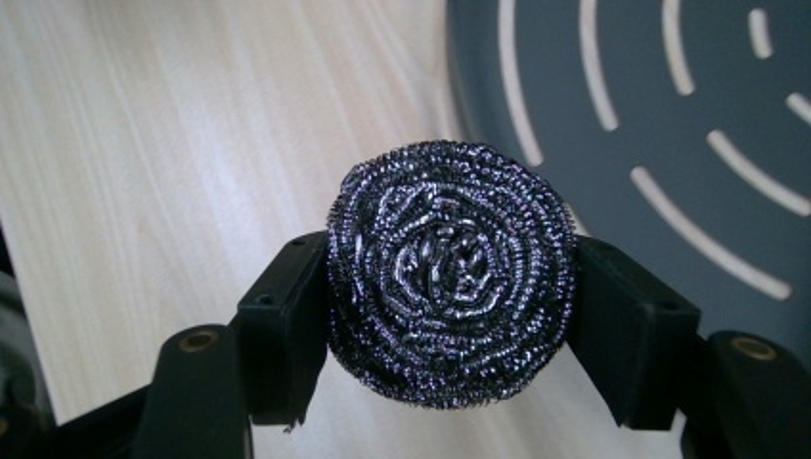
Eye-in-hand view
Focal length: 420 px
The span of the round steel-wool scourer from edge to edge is 0.044m.
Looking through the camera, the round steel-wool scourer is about 0.072m away.
